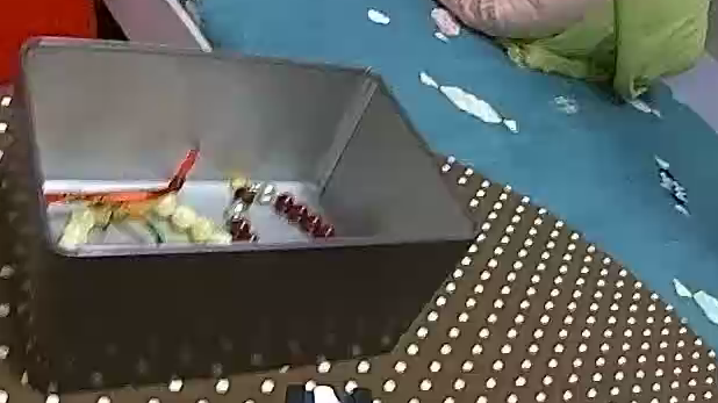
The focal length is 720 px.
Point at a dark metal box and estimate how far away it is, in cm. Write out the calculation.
Pixel: (102, 112)
Edge pixels: (230, 56), (251, 369)
Apparent size = sqrt((251 - 230)^2 + (369 - 56)^2) = 314 px
Physical size ≈ 11.4 cm
Distance from the camera = focal length * physical size / apparent size = 720 * 11.4 / 314 = 26.1 cm
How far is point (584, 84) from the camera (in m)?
1.375
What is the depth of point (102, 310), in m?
0.186
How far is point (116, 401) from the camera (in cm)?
21.7
